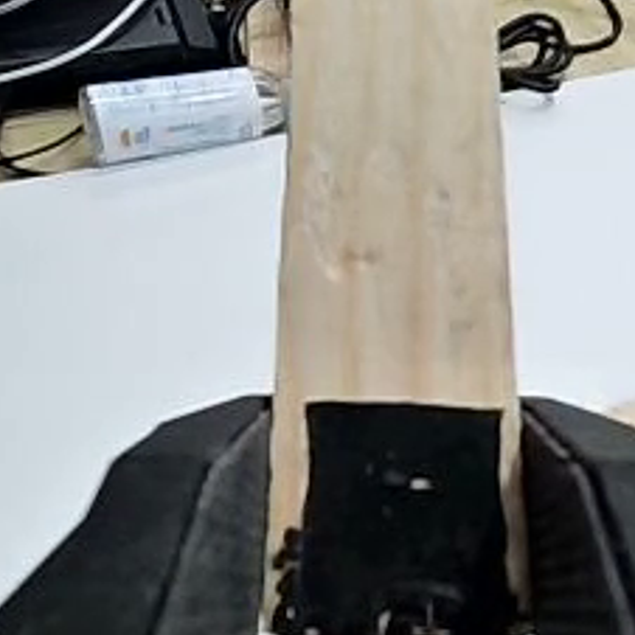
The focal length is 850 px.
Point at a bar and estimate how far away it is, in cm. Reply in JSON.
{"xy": [400, 122], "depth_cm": 11.4}
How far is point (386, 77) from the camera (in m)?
0.117
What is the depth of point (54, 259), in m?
0.377
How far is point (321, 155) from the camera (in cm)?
11.2
